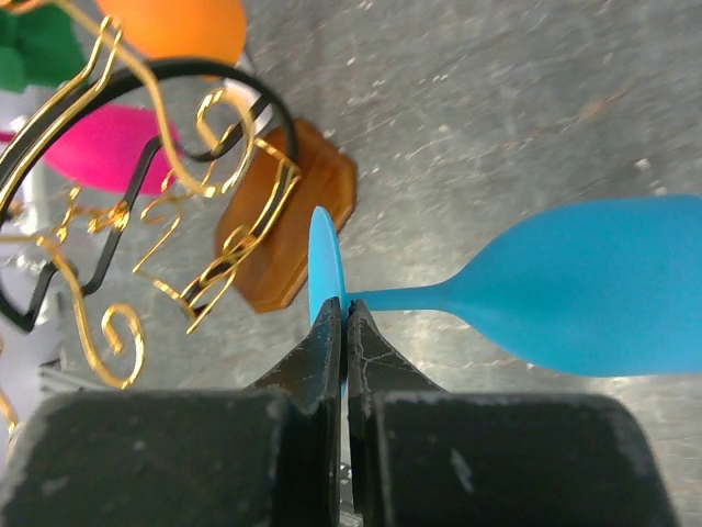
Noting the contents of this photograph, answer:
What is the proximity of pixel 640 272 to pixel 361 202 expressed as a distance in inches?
12.23

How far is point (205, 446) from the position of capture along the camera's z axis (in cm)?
3.2

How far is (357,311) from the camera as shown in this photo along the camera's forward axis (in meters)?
0.130

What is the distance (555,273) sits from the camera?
16.2 centimetres

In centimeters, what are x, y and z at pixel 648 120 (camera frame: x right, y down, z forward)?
(22.3, -10.8, 31.7)

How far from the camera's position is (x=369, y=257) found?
0.445m

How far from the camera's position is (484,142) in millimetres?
377

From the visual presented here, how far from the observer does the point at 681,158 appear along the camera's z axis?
310 mm

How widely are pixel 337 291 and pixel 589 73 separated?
31.1 cm

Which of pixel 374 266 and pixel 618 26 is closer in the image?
pixel 618 26

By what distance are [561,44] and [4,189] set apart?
397mm

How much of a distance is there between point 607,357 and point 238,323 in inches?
18.02

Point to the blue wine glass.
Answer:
[592, 286]

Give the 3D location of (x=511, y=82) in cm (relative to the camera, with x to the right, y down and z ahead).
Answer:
(13.6, -15.4, 36.0)

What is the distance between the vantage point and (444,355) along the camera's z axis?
1.367ft

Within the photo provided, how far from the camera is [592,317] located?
0.156 meters

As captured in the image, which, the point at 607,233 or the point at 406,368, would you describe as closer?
the point at 406,368

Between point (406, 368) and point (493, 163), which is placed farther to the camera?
point (493, 163)
